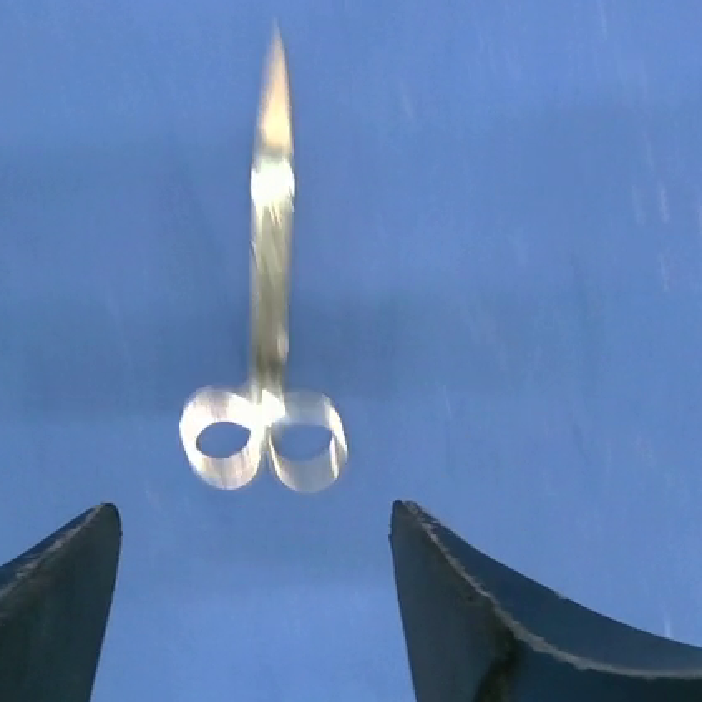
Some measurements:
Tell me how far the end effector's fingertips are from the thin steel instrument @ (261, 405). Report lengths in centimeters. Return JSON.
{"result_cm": 6.9}
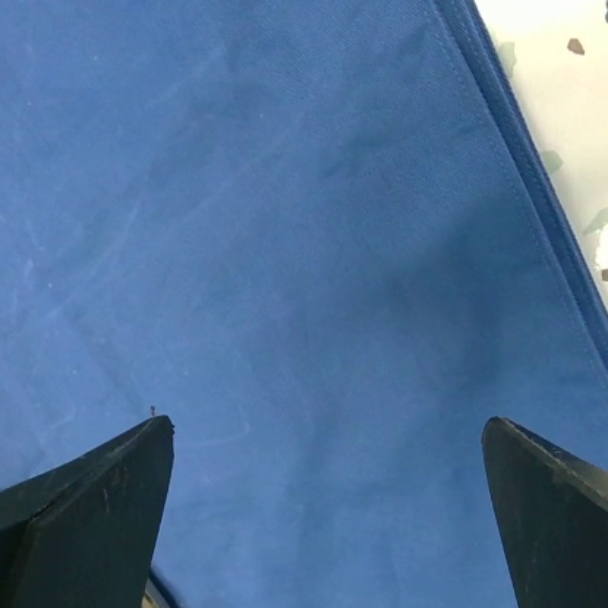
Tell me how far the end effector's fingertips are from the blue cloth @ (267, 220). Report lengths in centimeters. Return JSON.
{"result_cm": 8.9}
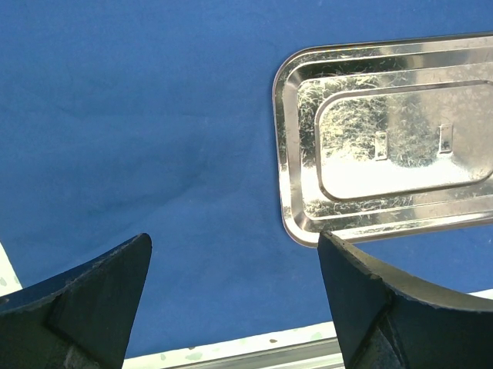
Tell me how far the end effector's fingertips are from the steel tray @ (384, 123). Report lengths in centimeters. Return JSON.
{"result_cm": 17.8}
